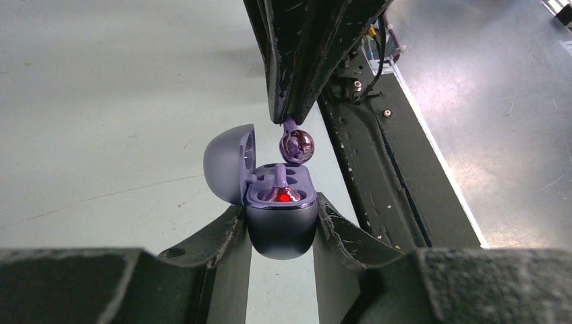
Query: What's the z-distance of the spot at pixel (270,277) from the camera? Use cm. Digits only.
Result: 28.4
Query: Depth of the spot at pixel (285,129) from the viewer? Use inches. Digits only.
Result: 5.5
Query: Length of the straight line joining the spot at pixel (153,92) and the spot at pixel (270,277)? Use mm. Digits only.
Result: 268
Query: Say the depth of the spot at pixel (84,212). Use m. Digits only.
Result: 0.292
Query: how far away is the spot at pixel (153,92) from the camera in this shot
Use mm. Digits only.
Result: 369
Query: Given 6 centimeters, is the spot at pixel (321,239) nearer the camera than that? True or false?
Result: False
